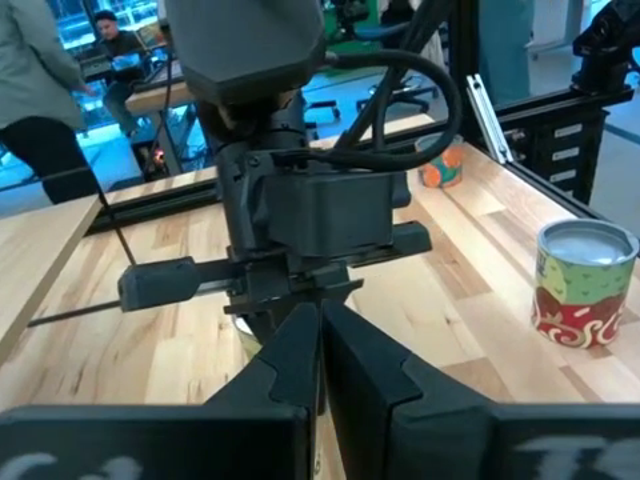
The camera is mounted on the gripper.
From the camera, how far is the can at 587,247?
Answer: 34.1 centimetres
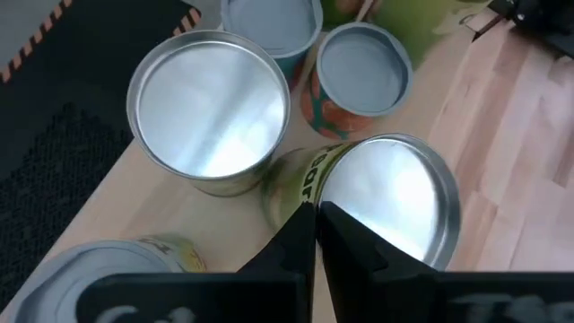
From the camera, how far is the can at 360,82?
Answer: 18.0 centimetres
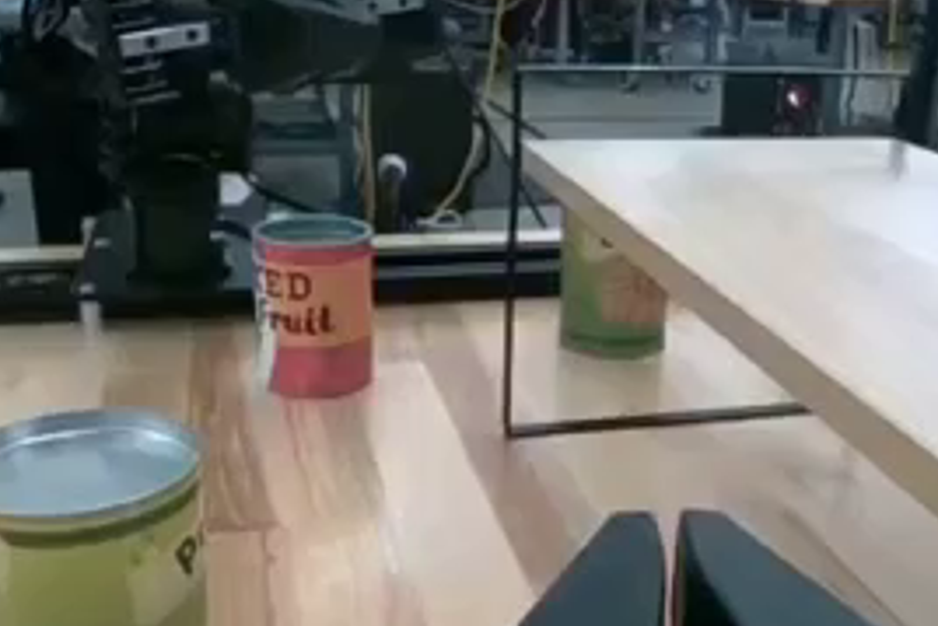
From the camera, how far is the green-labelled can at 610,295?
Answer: 67.4 centimetres
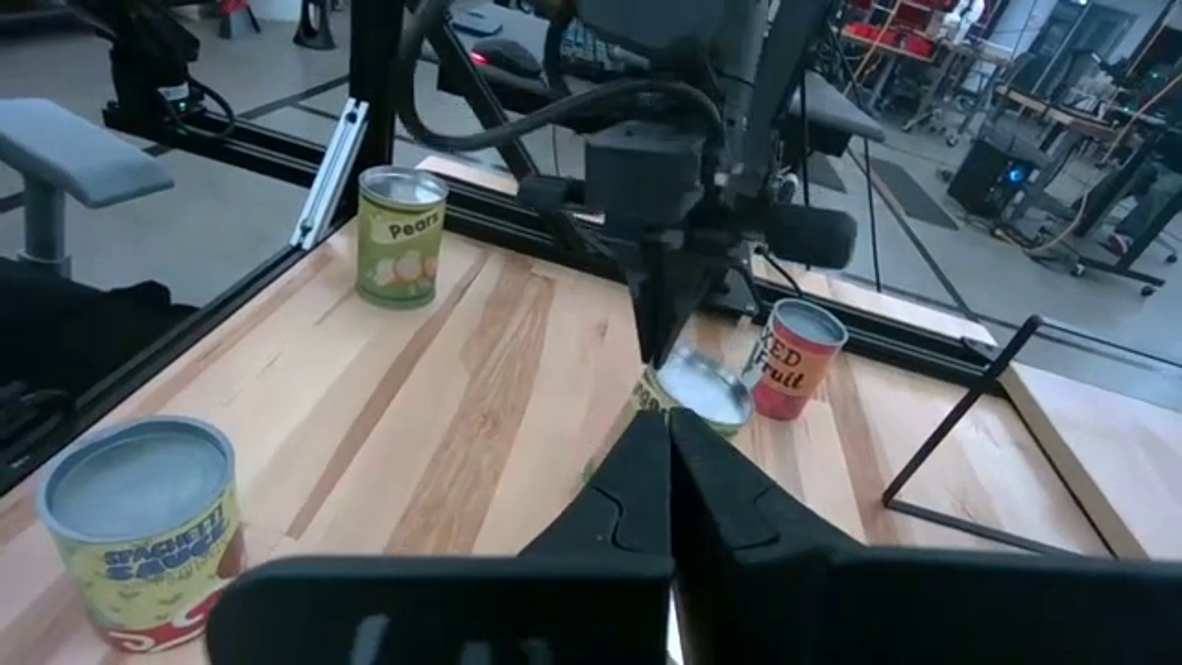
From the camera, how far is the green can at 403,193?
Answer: 47.3 centimetres
